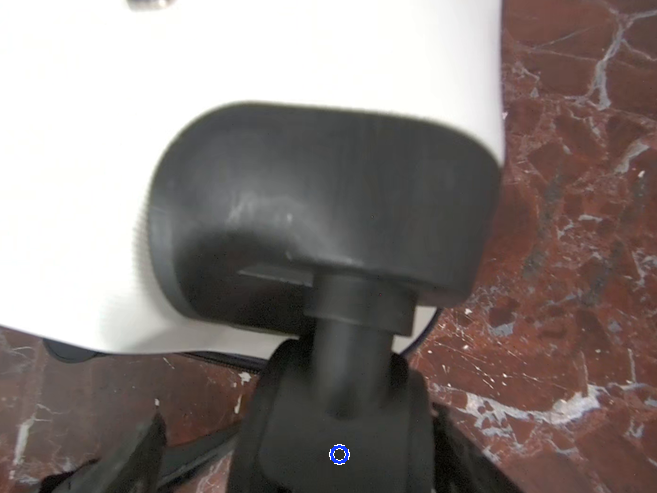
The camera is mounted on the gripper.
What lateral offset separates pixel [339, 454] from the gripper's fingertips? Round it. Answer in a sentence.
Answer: For the fingers to line up with pixel [339, 454], the hand should shift 0.01 m to the right.
